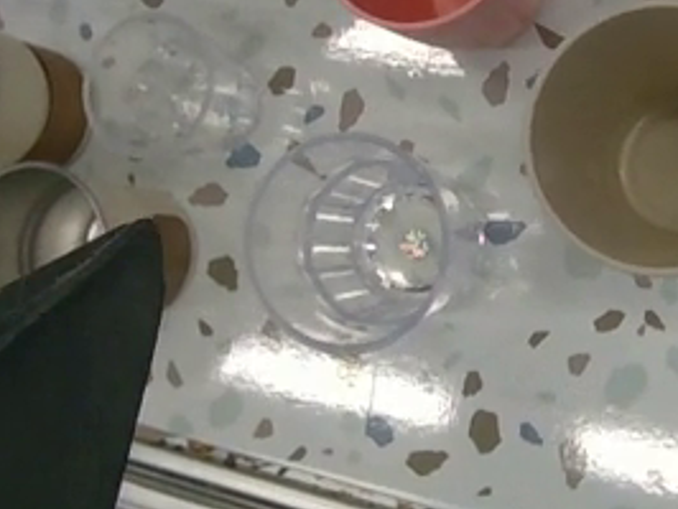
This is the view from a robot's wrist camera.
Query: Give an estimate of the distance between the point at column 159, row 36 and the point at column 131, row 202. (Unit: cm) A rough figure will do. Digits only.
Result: 9
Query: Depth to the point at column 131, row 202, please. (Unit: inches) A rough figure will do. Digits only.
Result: 20
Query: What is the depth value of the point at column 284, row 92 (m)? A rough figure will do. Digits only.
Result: 0.49
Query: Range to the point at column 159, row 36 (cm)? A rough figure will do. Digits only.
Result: 52
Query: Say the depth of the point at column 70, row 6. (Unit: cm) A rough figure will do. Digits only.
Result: 54
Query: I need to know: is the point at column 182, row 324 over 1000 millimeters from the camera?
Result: No.
